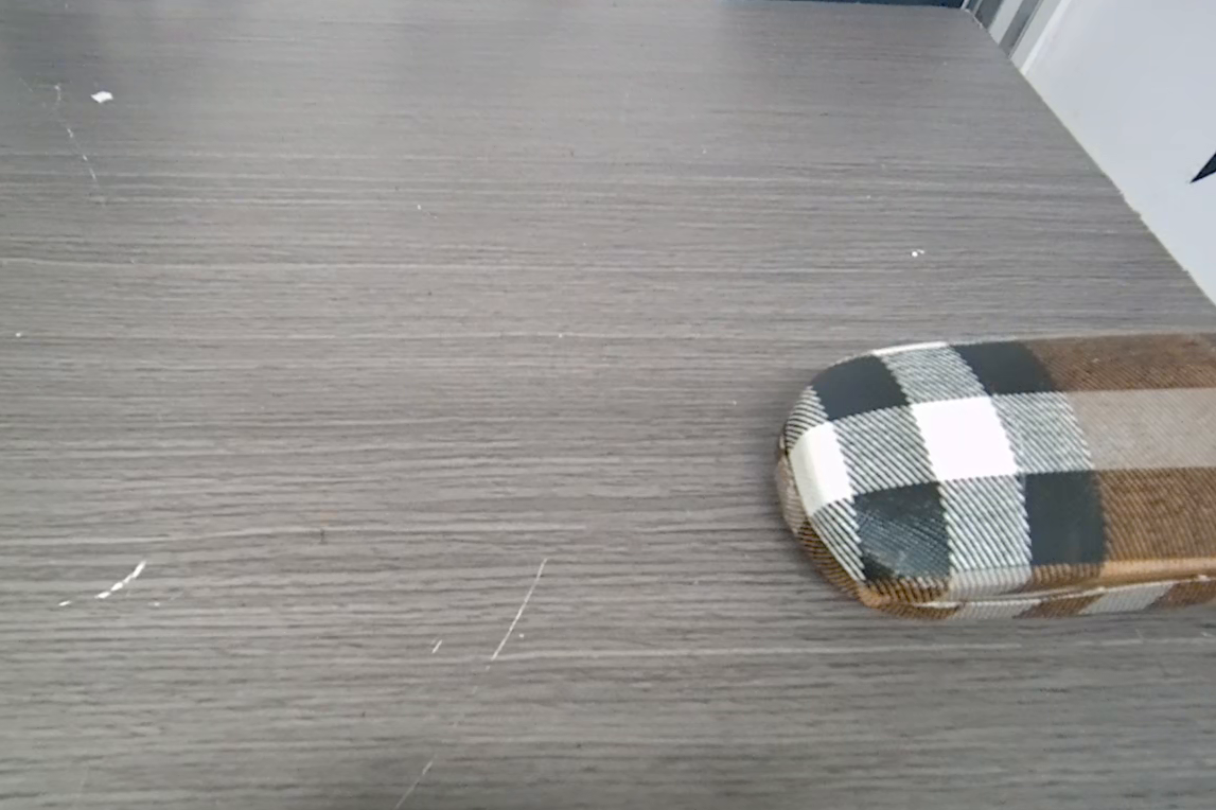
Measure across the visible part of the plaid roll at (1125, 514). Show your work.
True size ~ 6.1 cm
Opposite edges: (1118, 335), (1129, 611)
Size in the image = sqrt((1129 - 1118)**2 + (611 - 335)**2) = 276 px
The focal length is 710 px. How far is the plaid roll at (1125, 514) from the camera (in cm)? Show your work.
Distance = focal length * true size / size in the image = 710 * 6.1 / 276 = 15.7 cm
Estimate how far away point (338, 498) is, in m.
0.175
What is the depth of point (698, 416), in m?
0.195
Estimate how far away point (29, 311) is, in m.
0.209
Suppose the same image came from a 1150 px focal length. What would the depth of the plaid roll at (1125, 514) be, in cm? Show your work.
Distance = focal length * true size / size in the image = 1150 * 6.1 / 276 = 25.4 cm
